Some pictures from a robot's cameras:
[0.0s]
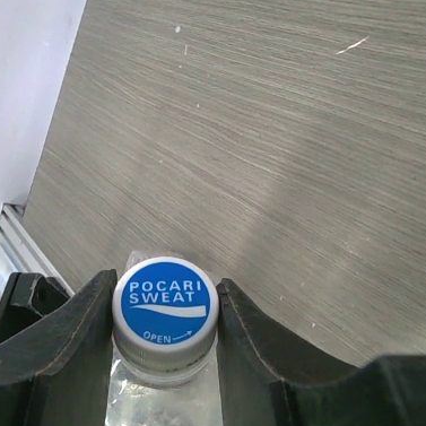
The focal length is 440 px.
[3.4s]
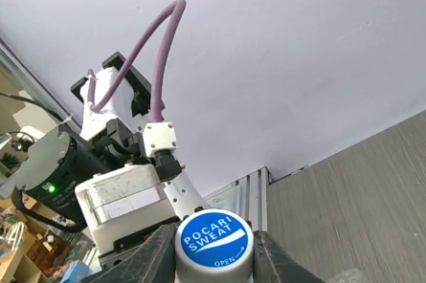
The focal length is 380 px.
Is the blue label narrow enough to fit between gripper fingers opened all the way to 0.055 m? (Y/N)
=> Y
